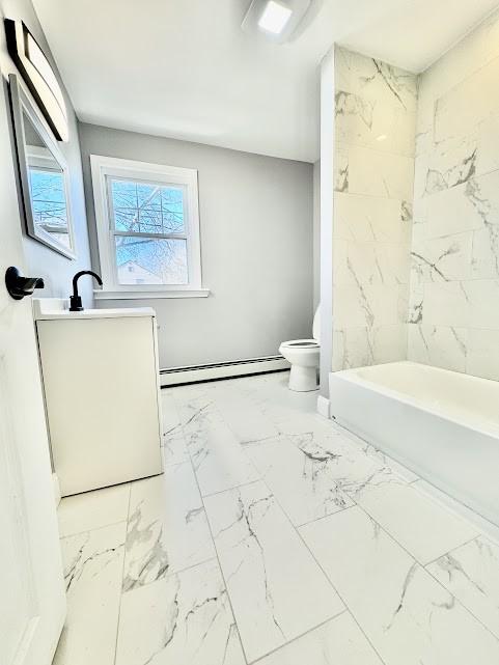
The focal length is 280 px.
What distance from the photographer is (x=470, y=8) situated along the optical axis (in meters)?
1.45

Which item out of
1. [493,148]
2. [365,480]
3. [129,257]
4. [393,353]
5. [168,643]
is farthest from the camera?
[129,257]

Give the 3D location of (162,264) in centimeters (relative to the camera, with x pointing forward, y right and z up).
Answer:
(264, -83, 65)

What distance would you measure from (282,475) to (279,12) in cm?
229

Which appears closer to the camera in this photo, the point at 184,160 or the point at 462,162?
the point at 462,162

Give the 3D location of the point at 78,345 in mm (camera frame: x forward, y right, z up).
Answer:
(1185, -729, -57)

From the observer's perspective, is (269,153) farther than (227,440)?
Yes

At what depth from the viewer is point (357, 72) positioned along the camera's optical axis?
172cm

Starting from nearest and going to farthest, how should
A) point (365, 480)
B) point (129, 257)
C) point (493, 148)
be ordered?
point (365, 480) → point (493, 148) → point (129, 257)

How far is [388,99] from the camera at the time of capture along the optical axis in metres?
1.83

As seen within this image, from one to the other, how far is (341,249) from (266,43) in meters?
1.27

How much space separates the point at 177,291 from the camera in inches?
104

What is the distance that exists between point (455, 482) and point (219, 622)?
3.35ft

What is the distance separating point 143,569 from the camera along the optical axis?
892 millimetres

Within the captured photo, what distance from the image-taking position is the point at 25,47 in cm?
109

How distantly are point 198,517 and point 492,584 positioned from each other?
96cm

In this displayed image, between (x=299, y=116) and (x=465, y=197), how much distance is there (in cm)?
144

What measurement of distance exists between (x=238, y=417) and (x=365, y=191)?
69.5 inches

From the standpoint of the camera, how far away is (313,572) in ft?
2.83

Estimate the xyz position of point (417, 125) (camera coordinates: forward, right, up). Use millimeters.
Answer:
(1932, 1167, 1441)

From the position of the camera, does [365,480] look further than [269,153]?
No

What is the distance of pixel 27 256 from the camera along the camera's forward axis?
3.66ft

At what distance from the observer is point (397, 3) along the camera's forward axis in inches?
55.7
